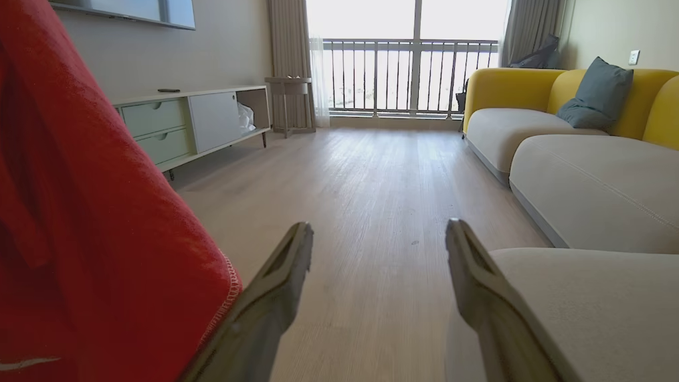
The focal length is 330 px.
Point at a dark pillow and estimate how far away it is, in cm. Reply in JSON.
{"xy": [592, 109], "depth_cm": 170.2}
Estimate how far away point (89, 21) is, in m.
1.520
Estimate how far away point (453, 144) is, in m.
2.843
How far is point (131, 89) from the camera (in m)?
1.769
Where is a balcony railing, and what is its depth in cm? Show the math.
Position in the image: (386, 75)
Edges: (410, 40), (410, 113)
Size in pixels = 113 - 40 = 73 px
Actual size ≈ 80.0 cm
Distance from the camera = focal length × actual size / size in pixels = 330 × 80.0 / 73 = 361.6 cm
